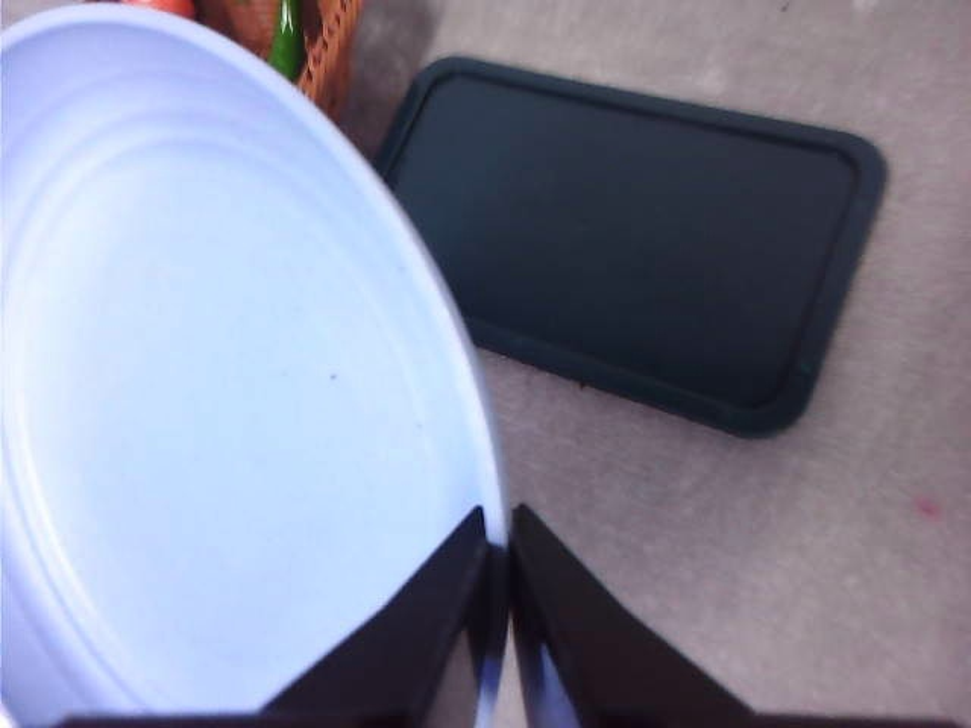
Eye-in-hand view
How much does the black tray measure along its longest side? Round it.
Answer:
11 inches
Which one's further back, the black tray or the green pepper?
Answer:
the green pepper
